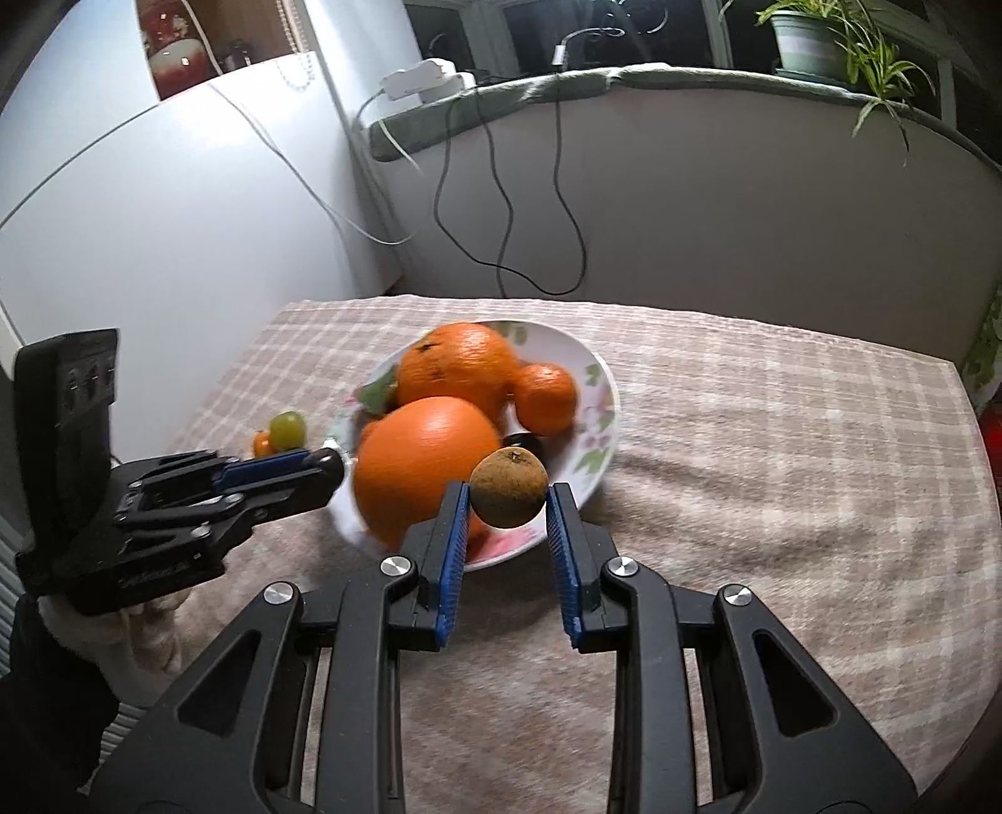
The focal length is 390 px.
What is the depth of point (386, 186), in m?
0.610
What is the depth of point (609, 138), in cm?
41.7
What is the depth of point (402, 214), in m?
0.643
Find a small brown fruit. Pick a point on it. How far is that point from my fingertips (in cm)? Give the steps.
Where the fingertips would meet: at (506, 501), depth ≈ 12.9 cm
Small brown fruit: at (508, 489), depth ≈ 11.3 cm
Ahead = object depth - fingertip depth = 11.3 - 12.9 = -1.6 cm
Right of the fingertips ≈ 0.0 cm
Down from the fingertips ≈ -0.9 cm
Straight-line distance = sqrt(ahead^2 + right^2 + down^2) = sqrt((-1.6)^2 + 0.0^2 + (-0.9)^2) = 1.8 cm
